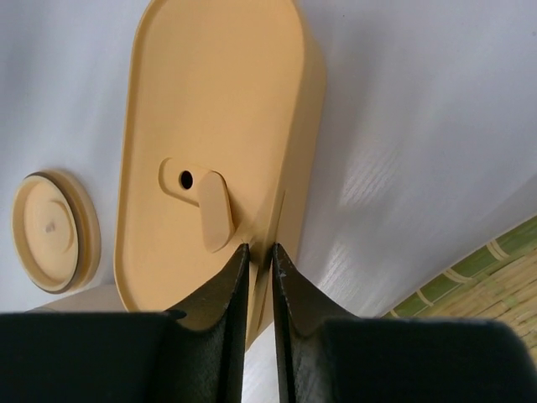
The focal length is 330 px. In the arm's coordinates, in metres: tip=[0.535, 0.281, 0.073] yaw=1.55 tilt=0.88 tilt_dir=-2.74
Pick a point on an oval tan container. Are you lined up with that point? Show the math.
Oval tan container: at (226, 84)
Where the gripper would land, going straight down: (297, 232)
Gap right in the image ≈ -0.017 m
Gap up in the image ≈ 0.075 m
Image right, in the arm's axes = (cos(yaw), sin(yaw)) = (cos(1.55), sin(1.55)) = (0.021, 1.000)
Image up, in the arm's axes = (-sin(yaw), cos(yaw)) = (-1.000, 0.021)
Move = gap right × image right + gap up × image up = -0.017 × (0.021, 1.000) + 0.075 × (-1.000, 0.021) = (-0.075, -0.015) m
Target = tip + move = (0.535, 0.281) + (-0.075, -0.015) = (0.460, 0.266) m
Distance to move = √((-0.075)² + (-0.015)²) = 0.076 m
Lined up (within 0.02 m)? 0.076 ≥ 0.02, so no
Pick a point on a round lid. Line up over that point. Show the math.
Round lid: at (54, 224)
Where the gripper would land, going straight down: (297, 232)
Gap right in the image ≈ -0.227 m
Gap up in the image ≈ -0.011 m (measured parallel to the ground, though from here the point appears above the landing spot)
Image right, in the arm's axes = (cos(yaw), sin(yaw)) = (cos(1.55), sin(1.55)) = (0.021, 1.000)
Image up, in the arm's axes = (-sin(yaw), cos(yaw)) = (-1.000, 0.021)
Move = gap right × image right + gap up × image up = -0.227 × (0.021, 1.000) + (-0.011) × (-1.000, 0.021) = (0.006, -0.227) m
Target = tip + move = (0.535, 0.281) + (0.006, -0.227) = (0.541, 0.054) m
Distance to move = √(0.006² + (-0.227)²) = 0.227 m
Lined up before moving (within 0.02 m)? 0.227 ≥ 0.02, so no
